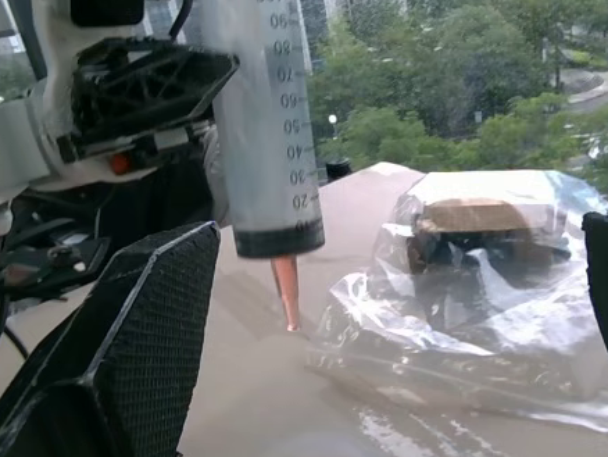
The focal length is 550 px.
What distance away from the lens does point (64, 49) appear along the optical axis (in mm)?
249

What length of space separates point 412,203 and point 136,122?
0.37m

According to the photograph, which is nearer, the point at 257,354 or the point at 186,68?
the point at 186,68

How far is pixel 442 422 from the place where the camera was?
40.9cm

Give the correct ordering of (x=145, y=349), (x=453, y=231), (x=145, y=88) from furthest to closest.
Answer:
1. (x=453, y=231)
2. (x=145, y=88)
3. (x=145, y=349)

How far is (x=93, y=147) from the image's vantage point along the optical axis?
0.26m

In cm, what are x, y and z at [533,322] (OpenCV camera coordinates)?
(18.3, 7.6, 43.3)

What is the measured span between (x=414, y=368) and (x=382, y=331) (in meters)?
0.04

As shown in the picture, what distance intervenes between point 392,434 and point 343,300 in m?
0.14

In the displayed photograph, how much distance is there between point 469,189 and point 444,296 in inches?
5.61

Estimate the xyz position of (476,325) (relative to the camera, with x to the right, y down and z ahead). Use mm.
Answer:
(141, 80, 448)

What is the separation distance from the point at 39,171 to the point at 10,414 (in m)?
0.26

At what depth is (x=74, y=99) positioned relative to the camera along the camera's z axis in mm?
253

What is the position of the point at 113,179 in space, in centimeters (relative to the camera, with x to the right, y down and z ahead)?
(-9.7, -2.5, 28.7)

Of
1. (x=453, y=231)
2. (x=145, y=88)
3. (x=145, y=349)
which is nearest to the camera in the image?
(x=145, y=349)

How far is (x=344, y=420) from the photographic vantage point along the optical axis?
438 millimetres

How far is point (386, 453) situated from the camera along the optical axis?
15.81 inches

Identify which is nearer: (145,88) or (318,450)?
(145,88)

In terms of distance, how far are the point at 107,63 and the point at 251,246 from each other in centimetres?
11.6

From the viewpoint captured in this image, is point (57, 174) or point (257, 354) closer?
point (57, 174)

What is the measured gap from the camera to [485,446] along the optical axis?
0.38 meters

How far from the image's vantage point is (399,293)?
0.51 metres

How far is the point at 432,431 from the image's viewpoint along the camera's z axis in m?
0.41
